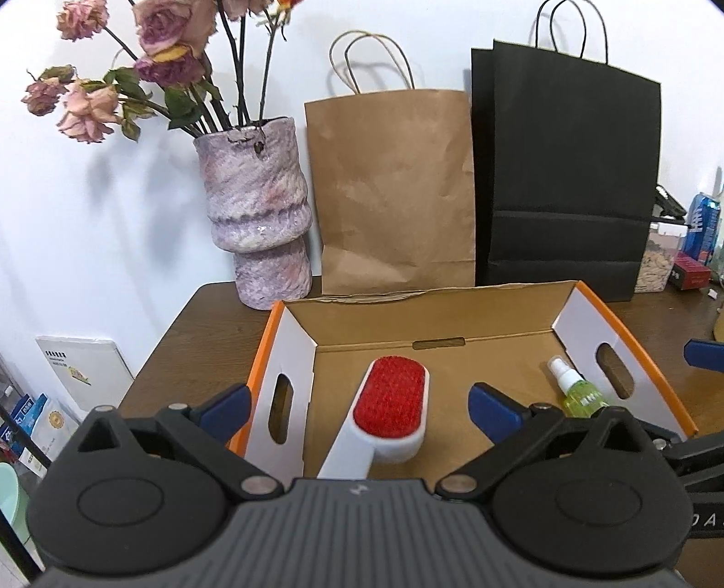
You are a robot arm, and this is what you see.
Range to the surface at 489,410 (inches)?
I'd say 4.6 inches.
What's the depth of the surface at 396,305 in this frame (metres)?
About 0.341 metres.
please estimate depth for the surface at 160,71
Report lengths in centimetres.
Its depth is about 21.3 centimetres.
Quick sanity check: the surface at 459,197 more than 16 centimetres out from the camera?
Yes.
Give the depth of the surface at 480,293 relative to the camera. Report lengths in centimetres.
Around 33.4 centimetres.
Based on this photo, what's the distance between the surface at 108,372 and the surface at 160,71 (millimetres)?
I get 811 millimetres.
